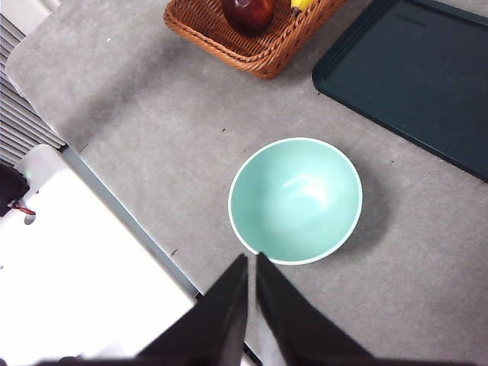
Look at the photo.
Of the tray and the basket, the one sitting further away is the basket.
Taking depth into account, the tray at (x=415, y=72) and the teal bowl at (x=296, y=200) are 18.9 centimetres apart.
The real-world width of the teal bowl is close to 11.9 centimetres.
